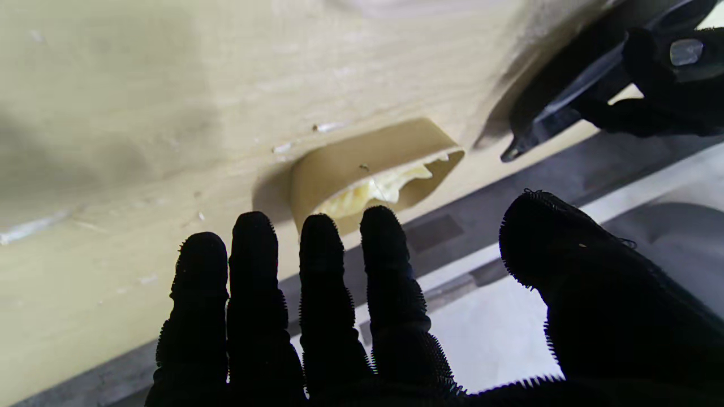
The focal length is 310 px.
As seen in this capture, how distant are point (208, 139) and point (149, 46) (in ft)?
0.204

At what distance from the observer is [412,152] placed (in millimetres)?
246

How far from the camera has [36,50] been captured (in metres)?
0.104

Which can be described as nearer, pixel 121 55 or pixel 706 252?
pixel 121 55

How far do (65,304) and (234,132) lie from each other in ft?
0.726

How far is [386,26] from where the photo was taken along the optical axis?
0.170 m

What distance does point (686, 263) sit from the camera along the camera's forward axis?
66.7 centimetres

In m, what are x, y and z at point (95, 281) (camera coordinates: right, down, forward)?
(-0.205, 0.061, 0.245)

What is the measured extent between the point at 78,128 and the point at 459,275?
565mm

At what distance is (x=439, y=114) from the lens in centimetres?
28.7

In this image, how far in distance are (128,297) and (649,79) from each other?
501 millimetres

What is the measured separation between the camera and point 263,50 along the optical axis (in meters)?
0.147

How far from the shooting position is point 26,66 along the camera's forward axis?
0.349ft

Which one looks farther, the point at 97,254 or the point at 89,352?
the point at 89,352

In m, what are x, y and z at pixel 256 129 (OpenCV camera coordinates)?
(-0.058, -0.047, 0.189)

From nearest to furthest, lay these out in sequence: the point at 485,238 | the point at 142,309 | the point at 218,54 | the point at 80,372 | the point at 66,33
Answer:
the point at 66,33 < the point at 218,54 < the point at 142,309 < the point at 80,372 < the point at 485,238

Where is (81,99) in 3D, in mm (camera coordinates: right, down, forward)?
(-111, -44, 125)

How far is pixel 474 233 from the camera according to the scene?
0.622 meters

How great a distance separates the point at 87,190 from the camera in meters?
0.166

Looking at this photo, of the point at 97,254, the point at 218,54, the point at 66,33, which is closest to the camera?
the point at 66,33

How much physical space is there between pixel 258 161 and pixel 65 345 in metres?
0.315

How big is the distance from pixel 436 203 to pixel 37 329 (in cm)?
55.8

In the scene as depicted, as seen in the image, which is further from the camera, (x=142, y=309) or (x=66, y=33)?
(x=142, y=309)
